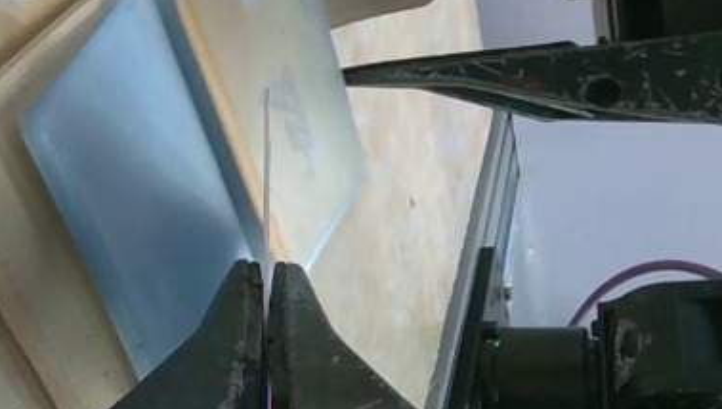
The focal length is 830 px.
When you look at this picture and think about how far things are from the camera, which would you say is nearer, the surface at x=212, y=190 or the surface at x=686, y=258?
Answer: the surface at x=212, y=190
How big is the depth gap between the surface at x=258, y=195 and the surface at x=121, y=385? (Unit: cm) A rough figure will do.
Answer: ~4 cm
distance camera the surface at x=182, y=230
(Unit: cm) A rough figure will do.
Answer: ~17 cm
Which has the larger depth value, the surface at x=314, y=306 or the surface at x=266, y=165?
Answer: the surface at x=266, y=165
